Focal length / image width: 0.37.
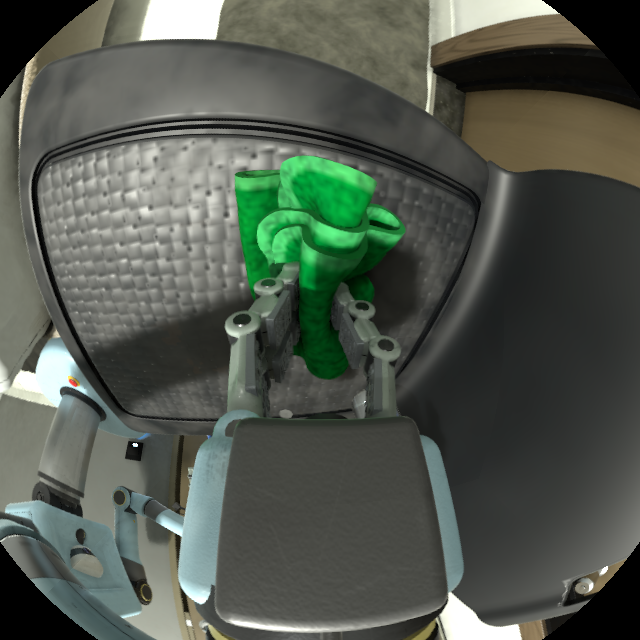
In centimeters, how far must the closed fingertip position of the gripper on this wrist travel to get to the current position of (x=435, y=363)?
17.9

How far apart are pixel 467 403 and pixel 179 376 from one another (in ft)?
0.97

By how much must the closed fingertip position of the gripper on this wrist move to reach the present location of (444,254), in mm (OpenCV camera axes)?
(105, -42, 24)

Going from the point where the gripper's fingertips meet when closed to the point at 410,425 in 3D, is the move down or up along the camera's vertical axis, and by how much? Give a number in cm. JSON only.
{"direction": "down", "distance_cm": 3.0}

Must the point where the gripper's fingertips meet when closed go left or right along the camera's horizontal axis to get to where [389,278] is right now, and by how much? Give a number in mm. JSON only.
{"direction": "right", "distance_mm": 57}

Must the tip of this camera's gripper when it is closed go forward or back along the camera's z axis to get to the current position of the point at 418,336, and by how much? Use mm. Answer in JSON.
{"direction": "forward", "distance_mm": 81}

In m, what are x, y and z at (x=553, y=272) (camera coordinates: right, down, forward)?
(0.177, -0.036, 0.112)

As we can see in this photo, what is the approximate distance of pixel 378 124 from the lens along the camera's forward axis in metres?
0.10

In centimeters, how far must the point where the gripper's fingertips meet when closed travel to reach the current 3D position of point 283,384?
12.3

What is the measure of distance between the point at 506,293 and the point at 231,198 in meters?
0.23

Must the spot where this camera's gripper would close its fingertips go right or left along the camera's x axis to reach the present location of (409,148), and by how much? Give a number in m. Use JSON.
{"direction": "right", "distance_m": 0.059}

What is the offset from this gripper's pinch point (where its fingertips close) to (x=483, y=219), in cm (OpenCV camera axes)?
(14.0, -7.2, 0.6)

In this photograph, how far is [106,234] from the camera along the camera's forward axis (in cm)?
10.4

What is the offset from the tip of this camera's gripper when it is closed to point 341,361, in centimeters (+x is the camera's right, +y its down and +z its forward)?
(1.7, 3.9, 0.6)

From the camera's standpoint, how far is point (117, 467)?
614 mm

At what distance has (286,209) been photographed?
115 millimetres

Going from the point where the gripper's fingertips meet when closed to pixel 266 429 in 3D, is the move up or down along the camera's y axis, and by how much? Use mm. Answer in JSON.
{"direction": "down", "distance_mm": 29}

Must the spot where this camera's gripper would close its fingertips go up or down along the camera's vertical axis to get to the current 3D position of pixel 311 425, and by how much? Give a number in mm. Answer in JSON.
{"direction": "down", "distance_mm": 29}

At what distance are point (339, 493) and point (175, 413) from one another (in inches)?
11.55

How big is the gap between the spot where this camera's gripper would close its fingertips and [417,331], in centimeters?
12.8
